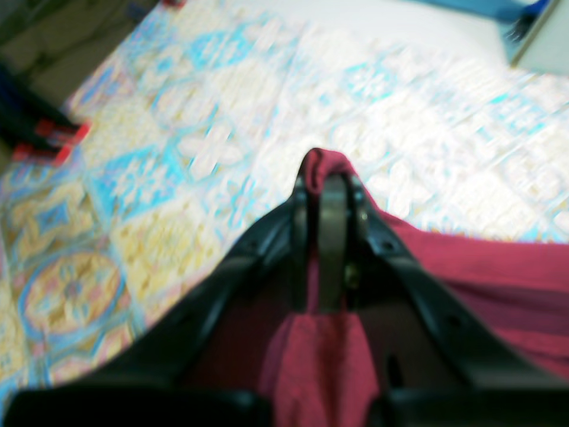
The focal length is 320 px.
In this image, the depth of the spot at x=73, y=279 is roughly 340 mm.
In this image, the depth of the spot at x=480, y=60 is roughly 547 mm.
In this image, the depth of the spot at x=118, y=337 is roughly 309 mm.
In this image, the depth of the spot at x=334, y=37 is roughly 575 mm.
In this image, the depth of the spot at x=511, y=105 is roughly 482 mm.
